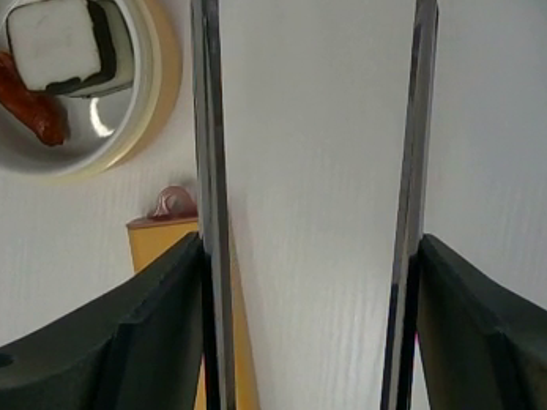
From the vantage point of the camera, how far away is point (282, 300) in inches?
13.65

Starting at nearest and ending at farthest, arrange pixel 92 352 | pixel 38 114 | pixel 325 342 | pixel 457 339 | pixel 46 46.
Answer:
1. pixel 92 352
2. pixel 457 339
3. pixel 46 46
4. pixel 38 114
5. pixel 325 342

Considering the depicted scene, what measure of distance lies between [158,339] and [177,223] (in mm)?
222

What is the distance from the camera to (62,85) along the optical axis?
285 millimetres

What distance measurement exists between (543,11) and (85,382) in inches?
11.89

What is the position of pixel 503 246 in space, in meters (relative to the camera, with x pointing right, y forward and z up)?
(0.123, 0.323, -0.022)

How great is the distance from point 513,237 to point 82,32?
23.7cm

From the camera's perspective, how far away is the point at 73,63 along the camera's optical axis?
28.2 cm

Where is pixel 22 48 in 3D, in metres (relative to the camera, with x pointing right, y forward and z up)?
(-0.114, 0.284, 0.072)

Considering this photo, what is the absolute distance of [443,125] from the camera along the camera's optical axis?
1.043 feet

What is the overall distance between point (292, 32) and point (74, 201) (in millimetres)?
154

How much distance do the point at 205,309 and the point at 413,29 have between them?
22.3cm

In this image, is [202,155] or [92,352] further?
[202,155]

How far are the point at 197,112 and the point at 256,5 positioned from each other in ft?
0.21

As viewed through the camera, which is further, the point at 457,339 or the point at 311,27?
the point at 311,27

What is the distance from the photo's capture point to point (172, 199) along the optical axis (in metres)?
0.34

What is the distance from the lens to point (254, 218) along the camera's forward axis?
13.45 inches

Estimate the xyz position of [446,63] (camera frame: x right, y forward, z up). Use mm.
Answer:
(90, 313, 74)

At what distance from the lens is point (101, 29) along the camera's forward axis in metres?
0.28

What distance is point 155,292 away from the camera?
108 millimetres

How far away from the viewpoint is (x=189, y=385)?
127mm

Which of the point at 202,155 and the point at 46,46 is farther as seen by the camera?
the point at 202,155

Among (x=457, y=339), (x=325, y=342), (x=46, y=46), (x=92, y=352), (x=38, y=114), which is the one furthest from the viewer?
(x=325, y=342)
